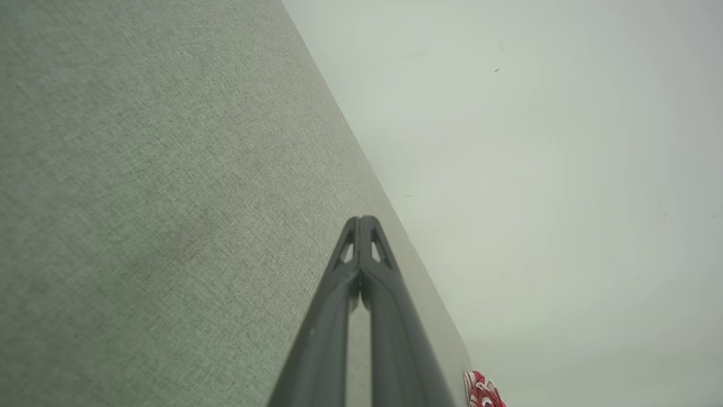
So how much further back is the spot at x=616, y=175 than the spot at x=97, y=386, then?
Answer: about 19.2 inches
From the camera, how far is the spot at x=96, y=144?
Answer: about 5.1 inches
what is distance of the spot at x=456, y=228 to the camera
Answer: about 27.1 inches
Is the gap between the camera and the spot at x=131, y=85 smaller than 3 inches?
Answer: no
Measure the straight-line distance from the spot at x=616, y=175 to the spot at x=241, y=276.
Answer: about 29.4 inches
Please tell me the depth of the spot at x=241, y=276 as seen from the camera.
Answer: about 6.9 inches
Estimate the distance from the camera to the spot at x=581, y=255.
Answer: about 27.3 inches
